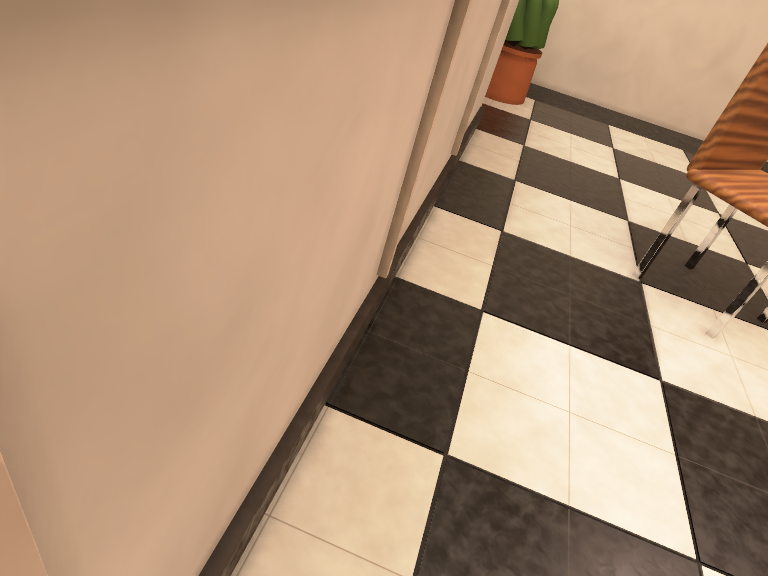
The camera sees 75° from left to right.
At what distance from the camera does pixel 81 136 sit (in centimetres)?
24.4

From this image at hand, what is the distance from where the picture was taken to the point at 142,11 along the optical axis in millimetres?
251

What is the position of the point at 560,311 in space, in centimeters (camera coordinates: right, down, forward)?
(61.9, 8.2, 176.9)

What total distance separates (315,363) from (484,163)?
1.956m

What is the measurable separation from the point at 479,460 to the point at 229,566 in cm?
60.3

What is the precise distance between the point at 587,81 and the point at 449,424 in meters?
4.129

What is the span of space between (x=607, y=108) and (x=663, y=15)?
2.541 ft

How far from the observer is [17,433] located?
279 millimetres

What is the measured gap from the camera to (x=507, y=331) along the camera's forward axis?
1608 mm

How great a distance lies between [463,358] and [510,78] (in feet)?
9.424

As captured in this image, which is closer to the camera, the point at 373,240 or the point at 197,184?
the point at 197,184

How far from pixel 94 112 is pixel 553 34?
4810 mm

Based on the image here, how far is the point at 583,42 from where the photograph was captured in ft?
13.959

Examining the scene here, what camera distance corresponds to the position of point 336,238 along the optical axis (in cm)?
82.3

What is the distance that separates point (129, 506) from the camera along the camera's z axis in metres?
0.452

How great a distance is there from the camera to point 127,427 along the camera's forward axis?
0.395 m

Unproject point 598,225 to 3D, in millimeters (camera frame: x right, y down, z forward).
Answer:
(1030, -300, 2422)

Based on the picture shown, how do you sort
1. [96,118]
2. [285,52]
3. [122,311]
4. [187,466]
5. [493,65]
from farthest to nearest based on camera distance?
1. [493,65]
2. [187,466]
3. [285,52]
4. [122,311]
5. [96,118]

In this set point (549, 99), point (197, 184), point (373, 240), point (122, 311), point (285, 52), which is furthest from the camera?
point (549, 99)

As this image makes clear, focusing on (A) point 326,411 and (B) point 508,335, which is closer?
(A) point 326,411

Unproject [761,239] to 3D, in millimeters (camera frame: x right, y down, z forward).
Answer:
(2095, -269, 2799)

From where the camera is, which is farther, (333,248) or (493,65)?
(493,65)

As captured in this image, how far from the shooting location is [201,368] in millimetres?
491
